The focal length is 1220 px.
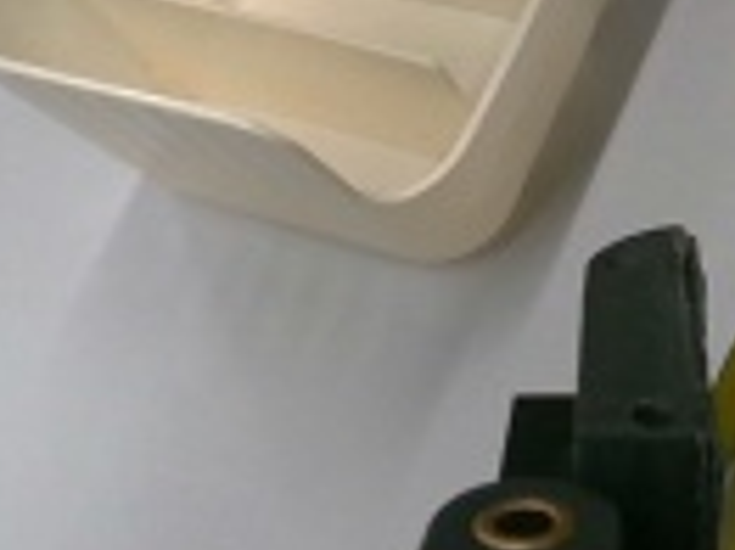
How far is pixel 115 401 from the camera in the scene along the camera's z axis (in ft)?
1.21

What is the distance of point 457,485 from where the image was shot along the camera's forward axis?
0.31 m

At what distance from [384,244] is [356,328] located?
26 millimetres

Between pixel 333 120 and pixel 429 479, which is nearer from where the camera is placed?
pixel 429 479

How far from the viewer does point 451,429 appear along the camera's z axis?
1.047 feet

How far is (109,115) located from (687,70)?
5.99 inches

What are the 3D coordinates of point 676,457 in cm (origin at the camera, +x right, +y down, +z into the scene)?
(1.9, 1.2, 7.5)

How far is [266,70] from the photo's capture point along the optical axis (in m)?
0.35

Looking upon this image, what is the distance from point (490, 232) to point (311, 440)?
0.240ft

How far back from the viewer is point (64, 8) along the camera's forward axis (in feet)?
1.18

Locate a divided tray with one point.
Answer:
[283,14]

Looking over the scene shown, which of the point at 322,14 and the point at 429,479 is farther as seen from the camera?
the point at 322,14

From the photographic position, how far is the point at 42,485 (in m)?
0.37

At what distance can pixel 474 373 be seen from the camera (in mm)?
323

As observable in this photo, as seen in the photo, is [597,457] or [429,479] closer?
[597,457]

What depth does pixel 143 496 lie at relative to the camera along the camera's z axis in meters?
0.35

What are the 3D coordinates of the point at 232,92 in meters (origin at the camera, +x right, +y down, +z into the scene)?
(-0.037, -0.054, 0.374)
